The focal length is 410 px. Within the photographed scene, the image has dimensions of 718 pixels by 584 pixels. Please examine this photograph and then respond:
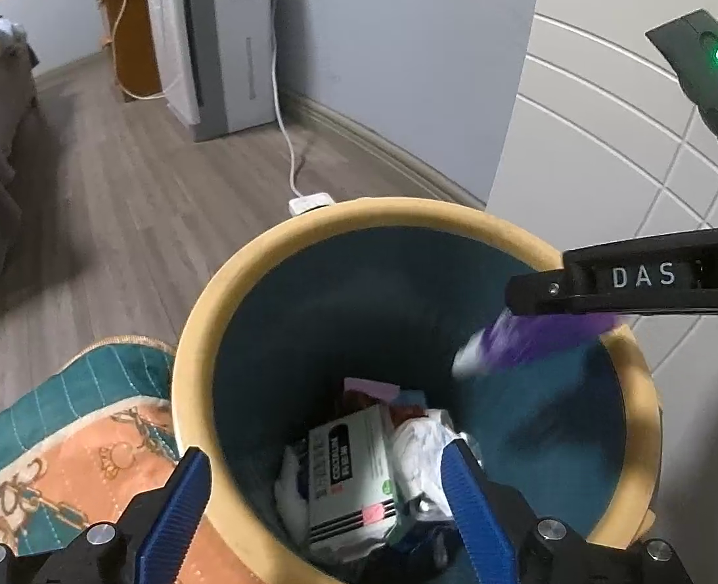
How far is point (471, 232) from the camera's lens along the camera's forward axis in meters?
0.27

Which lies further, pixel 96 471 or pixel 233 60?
pixel 233 60

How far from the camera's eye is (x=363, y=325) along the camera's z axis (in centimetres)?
31.8

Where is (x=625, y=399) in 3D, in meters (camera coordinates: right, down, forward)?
(0.152, 0.054, 0.187)

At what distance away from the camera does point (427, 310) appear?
0.32 metres

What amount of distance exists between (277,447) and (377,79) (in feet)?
2.29

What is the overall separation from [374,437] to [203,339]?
0.19 meters

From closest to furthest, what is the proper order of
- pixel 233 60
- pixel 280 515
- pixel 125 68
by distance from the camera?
pixel 280 515 → pixel 233 60 → pixel 125 68

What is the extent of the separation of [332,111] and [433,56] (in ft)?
1.19

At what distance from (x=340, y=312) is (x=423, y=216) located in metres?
0.09

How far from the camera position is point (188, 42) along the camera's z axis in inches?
29.54

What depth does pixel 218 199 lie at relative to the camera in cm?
73.8

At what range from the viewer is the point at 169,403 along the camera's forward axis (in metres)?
0.20

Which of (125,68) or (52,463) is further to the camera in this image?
(125,68)

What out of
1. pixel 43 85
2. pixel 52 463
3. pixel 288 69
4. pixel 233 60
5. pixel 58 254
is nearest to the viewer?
pixel 52 463

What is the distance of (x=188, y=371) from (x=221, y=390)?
0.074 feet

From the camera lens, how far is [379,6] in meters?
0.62

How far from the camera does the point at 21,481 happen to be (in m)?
0.13

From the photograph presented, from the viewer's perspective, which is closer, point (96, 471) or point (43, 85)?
point (96, 471)

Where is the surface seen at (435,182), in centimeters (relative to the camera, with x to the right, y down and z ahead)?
(13.7, -19.8, 70.3)

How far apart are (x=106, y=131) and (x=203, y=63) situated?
1.621ft

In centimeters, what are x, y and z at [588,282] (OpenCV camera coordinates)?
(6.9, -0.5, 10.8)

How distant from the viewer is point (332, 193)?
0.77 meters
